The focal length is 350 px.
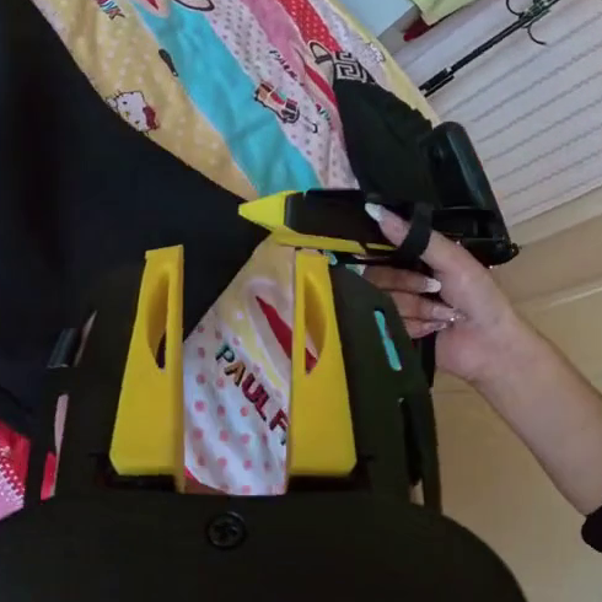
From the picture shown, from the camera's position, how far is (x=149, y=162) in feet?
0.898

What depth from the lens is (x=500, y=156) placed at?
1788mm

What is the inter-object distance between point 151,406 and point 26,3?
0.435 m

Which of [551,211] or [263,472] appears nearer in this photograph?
[263,472]

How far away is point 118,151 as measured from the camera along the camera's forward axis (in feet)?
0.841

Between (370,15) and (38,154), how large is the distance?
1.686 m

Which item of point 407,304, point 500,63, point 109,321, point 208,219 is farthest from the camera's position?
point 500,63

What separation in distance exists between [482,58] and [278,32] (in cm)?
167.7

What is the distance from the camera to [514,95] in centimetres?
152.8

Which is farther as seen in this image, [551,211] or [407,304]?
[551,211]

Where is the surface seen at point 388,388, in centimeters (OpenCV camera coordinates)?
(2.2, 2.1, 8.3)

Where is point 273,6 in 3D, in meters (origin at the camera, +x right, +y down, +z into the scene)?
(-0.029, -0.525, 0.482)

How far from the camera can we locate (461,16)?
133.6 centimetres

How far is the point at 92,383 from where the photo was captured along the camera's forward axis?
0.231 ft

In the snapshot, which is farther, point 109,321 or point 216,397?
point 216,397

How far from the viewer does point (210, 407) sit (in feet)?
0.858

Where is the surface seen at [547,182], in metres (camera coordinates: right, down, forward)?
(1.500, -0.643, 1.732)

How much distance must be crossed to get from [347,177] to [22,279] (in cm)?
41.4

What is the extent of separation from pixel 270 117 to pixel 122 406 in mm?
428

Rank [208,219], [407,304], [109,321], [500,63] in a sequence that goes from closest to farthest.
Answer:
[109,321] < [407,304] < [208,219] < [500,63]

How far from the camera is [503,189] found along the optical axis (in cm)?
191.1

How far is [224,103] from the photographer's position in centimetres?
36.3

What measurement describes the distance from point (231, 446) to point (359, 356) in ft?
0.693
